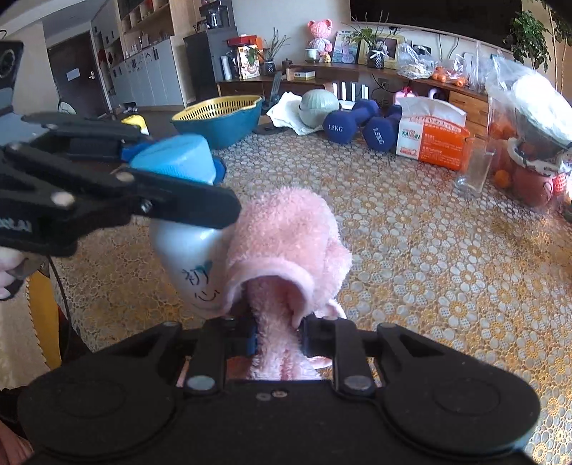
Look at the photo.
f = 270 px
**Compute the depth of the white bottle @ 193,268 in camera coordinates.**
123 millimetres

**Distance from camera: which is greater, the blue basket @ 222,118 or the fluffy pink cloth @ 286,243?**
The blue basket

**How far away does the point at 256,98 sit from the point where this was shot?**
503 millimetres

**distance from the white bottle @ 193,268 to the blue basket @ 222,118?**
390 millimetres

